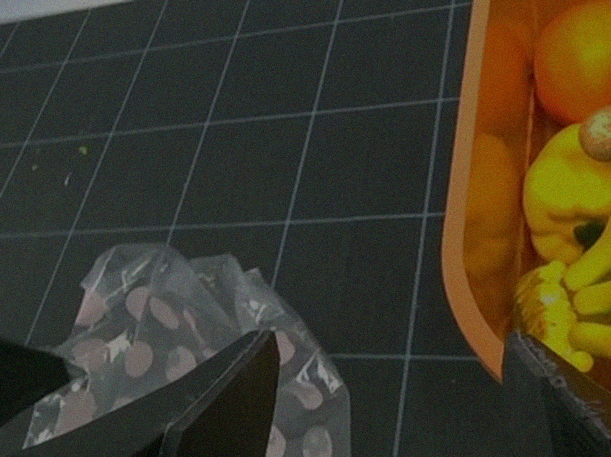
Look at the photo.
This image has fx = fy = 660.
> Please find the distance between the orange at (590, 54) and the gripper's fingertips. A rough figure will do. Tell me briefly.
About 0.29 metres straight-line.
